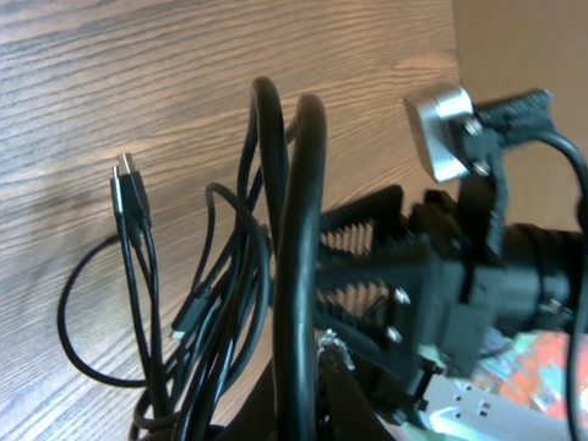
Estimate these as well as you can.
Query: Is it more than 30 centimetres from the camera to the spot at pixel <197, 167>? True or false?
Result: True.
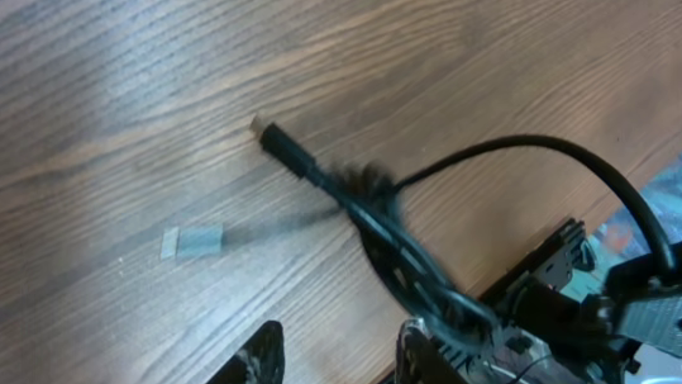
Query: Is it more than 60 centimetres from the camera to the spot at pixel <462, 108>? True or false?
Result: False.
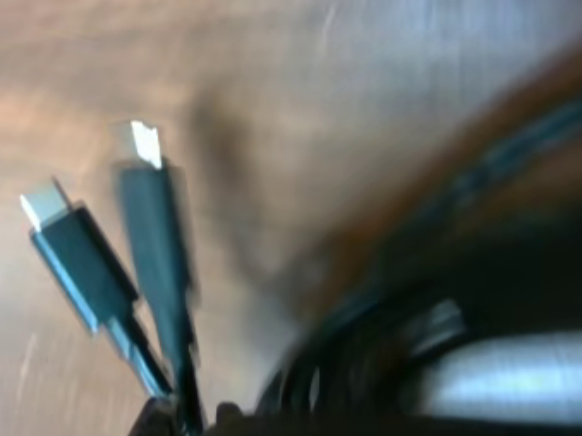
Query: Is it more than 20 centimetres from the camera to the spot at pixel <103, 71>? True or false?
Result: False.
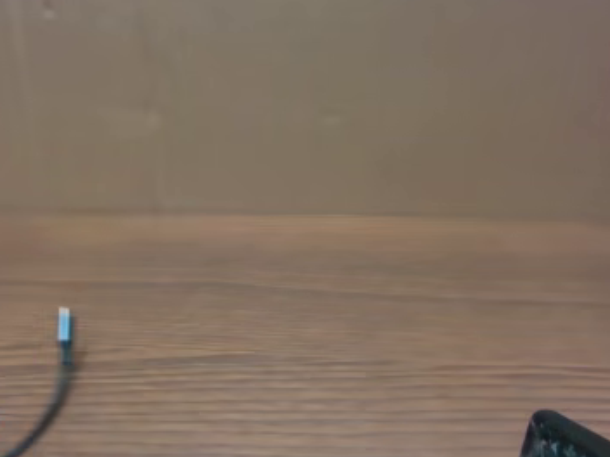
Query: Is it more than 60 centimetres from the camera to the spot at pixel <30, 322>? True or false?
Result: False.
